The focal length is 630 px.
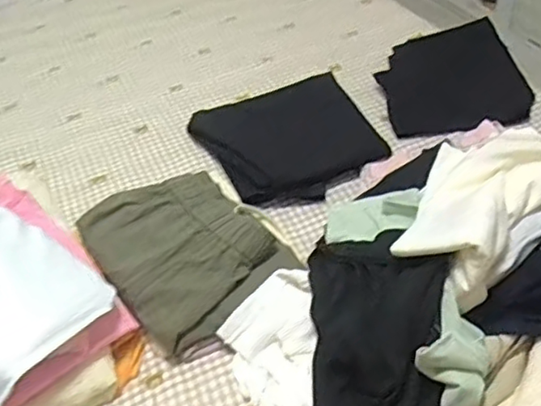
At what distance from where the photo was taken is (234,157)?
40.09 inches

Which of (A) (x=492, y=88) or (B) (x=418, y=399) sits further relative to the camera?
(A) (x=492, y=88)

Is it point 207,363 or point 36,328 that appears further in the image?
point 207,363

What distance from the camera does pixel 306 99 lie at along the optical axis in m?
1.10

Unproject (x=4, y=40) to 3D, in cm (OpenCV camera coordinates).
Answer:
(-58.7, -36.0, 140.3)

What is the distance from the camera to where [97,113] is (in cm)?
119.3

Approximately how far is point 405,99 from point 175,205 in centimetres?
49.5

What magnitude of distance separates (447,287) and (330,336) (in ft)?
0.47

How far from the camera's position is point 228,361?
2.447ft

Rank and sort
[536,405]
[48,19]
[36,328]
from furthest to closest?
[48,19], [36,328], [536,405]

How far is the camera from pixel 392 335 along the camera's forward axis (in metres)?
0.67

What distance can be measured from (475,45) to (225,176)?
20.86 inches

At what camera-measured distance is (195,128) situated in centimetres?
107.3

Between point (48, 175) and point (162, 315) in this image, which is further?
point (48, 175)

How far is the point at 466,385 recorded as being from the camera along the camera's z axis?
0.62 meters

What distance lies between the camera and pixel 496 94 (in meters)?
1.09

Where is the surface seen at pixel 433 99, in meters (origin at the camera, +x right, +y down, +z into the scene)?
(0.294, -0.186, 1.121)

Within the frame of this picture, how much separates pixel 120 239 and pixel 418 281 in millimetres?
410

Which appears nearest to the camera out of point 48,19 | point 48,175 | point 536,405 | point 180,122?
point 536,405

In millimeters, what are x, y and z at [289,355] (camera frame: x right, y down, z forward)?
(22, 180, 740)

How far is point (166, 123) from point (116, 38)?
0.38 m

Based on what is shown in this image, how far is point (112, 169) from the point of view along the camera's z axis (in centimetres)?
105.0

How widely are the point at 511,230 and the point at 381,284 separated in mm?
177
